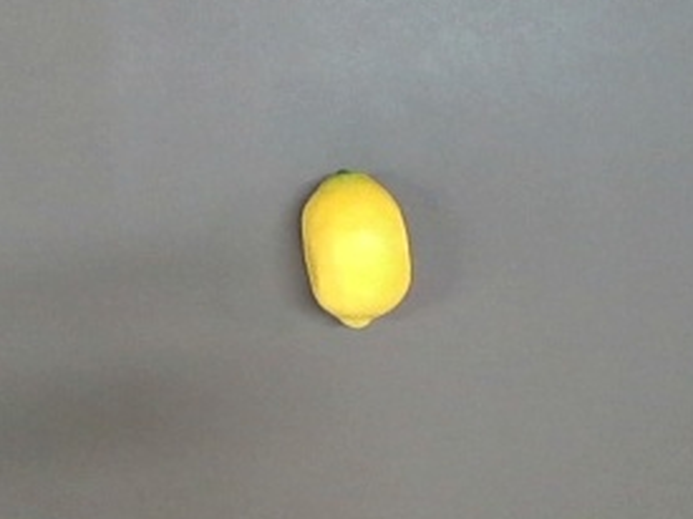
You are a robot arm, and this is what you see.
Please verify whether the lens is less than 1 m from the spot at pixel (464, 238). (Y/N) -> Y
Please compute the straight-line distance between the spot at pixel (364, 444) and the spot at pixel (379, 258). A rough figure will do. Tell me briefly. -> Approximately 0.14 m.
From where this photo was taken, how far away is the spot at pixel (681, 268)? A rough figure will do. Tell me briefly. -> The spot at pixel (681, 268) sits about 0.63 m away.
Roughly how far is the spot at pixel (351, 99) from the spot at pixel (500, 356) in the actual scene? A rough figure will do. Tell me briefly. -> About 0.19 m apart.
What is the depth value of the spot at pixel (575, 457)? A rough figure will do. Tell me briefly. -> Around 0.64 m.
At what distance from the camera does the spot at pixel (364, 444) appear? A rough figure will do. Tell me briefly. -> 0.63 m, roughly.
